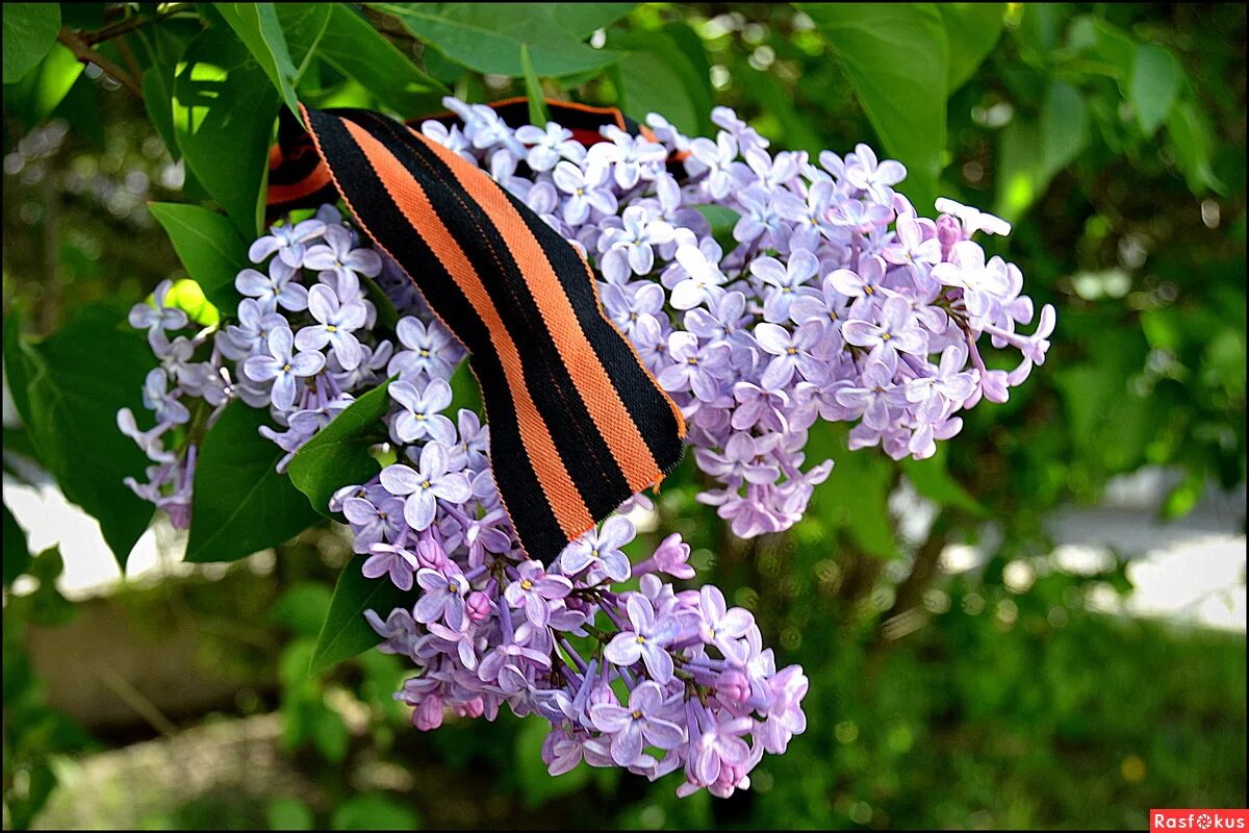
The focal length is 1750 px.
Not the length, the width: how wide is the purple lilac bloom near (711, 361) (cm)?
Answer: ~17.6 centimetres
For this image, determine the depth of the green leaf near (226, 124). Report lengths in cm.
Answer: ~38.6 centimetres
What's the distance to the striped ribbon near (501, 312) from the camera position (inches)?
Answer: ~13.5 inches
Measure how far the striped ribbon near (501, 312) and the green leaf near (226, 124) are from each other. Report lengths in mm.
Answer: ~89 millimetres
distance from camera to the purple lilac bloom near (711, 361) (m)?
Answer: ~0.344 metres
